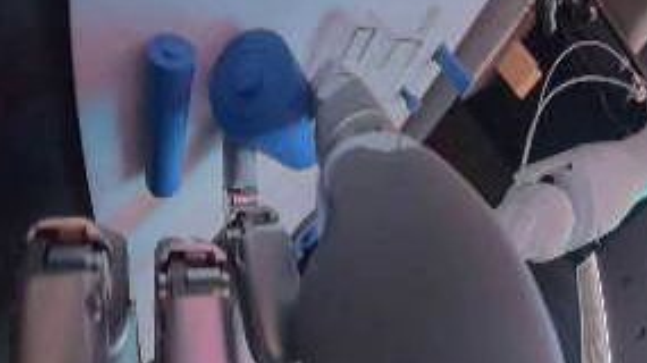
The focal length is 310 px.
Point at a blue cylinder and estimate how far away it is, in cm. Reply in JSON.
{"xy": [171, 110], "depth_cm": 8.3}
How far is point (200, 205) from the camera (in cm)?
16.5
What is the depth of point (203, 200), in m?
0.163
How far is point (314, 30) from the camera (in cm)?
13.2
